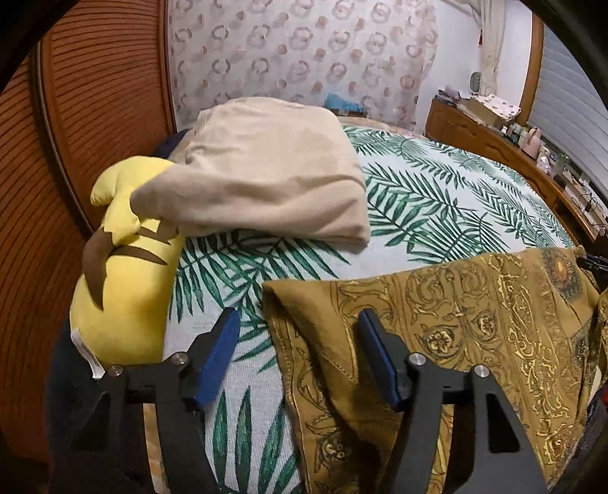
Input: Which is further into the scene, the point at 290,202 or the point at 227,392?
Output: The point at 290,202
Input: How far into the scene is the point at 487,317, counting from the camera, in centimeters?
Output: 11.4 centimetres
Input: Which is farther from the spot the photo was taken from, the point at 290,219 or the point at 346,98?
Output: The point at 346,98
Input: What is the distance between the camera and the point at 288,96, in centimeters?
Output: 160.4 centimetres
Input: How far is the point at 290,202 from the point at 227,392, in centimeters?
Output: 11.8 centimetres
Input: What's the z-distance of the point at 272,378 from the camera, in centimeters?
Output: 10.0 centimetres
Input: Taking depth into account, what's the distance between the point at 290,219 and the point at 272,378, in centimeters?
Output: 9.6 centimetres
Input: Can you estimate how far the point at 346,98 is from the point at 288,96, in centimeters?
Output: 48.3 centimetres
